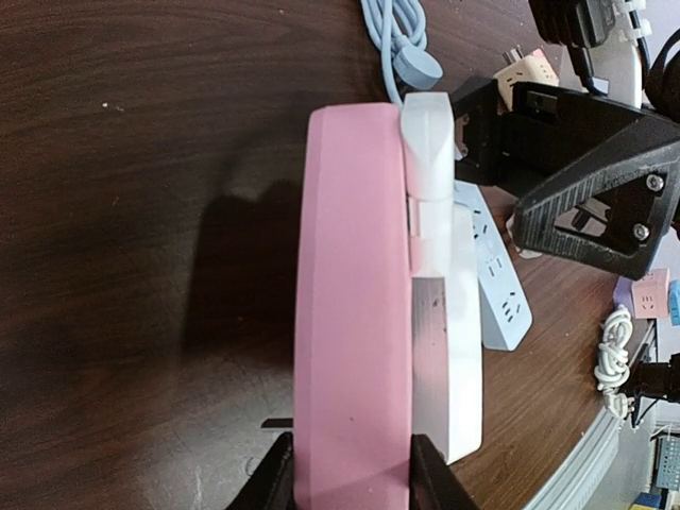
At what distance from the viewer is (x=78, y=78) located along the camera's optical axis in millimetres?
141

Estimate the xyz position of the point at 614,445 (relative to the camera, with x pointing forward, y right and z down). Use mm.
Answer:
(426, 437, 297)

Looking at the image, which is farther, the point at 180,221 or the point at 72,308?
the point at 180,221

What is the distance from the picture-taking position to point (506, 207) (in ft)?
1.03

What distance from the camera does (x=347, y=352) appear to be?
8.4 cm

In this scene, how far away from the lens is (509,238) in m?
0.31

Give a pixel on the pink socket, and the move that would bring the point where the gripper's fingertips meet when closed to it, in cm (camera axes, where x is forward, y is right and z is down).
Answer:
(351,308), offset (-0.6, -0.1, -4.2)

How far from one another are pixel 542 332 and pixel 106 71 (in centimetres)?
41.4

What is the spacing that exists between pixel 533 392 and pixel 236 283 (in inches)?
11.59

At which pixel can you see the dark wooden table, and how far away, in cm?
[129,213], 15.4 cm

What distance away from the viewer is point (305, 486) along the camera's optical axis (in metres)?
0.08

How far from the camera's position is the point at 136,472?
137mm

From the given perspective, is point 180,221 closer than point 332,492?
No

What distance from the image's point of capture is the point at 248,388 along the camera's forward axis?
0.573ft

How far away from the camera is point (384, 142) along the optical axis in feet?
0.33

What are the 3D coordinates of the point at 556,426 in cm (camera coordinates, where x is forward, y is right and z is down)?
(32.6, 23.1, 18.0)

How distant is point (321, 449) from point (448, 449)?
129 millimetres

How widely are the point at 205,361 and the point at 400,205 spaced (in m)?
0.13

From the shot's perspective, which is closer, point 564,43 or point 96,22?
point 564,43

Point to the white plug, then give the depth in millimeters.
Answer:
(430, 159), 95 millimeters
